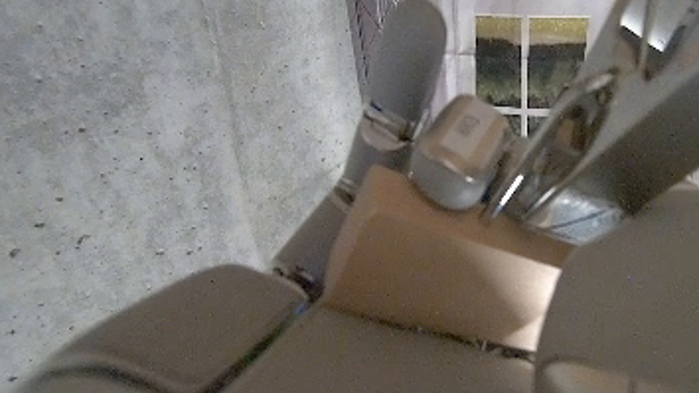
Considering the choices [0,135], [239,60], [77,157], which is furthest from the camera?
[239,60]

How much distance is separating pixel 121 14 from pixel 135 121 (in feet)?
0.33

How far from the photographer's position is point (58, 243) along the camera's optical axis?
1.768 feet

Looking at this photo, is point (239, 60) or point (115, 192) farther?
point (239, 60)

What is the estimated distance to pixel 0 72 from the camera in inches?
19.05

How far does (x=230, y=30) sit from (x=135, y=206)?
246mm

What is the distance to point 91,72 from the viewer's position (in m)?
0.54

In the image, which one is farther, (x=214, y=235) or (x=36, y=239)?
(x=214, y=235)

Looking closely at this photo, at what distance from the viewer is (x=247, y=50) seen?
706mm

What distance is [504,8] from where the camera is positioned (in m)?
0.61

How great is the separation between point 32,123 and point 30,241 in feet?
0.34

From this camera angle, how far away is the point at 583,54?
0.57m

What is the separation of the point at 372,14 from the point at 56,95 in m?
0.40

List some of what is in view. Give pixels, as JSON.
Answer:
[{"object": "metal hook", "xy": [569, 145]}]

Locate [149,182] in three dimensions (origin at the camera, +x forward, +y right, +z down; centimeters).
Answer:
(61.1, -22.5, -1.2)

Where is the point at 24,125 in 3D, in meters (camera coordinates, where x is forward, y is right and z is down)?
(0.502, -0.281, -0.056)

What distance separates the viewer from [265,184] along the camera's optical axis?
0.78m

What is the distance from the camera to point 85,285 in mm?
568
